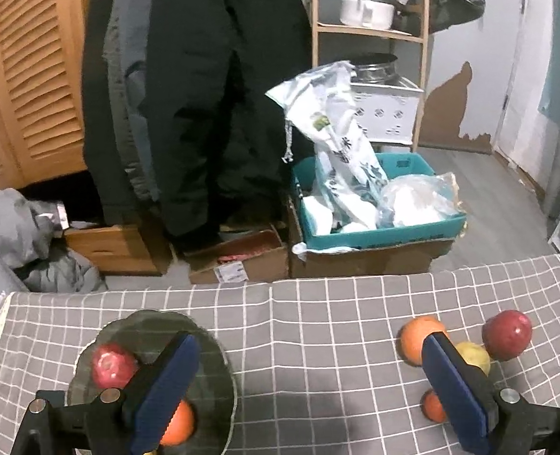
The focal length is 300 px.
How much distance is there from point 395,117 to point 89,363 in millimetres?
844

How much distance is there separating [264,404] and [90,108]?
2.084ft

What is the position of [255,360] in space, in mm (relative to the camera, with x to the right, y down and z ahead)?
(-33, 162, 337)

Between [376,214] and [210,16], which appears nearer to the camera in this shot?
[210,16]

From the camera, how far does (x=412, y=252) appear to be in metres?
0.589

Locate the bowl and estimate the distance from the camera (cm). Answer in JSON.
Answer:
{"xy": [215, 388], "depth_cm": 31.4}

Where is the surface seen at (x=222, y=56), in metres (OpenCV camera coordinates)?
(-0.112, -0.315, 0.473)

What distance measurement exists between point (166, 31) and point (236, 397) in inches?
22.27

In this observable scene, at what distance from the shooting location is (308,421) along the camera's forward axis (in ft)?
0.898

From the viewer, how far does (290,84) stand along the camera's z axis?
1.568ft

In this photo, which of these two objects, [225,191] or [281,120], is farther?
[225,191]

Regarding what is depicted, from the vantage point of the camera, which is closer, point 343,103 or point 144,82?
point 144,82

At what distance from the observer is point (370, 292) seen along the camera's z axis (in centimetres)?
40.1

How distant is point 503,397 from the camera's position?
0.055m

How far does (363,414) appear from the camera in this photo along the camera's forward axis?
0.928ft

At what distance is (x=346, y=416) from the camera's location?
0.281 m

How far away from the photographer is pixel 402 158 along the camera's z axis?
2.429ft

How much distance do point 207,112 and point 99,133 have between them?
25.7 centimetres
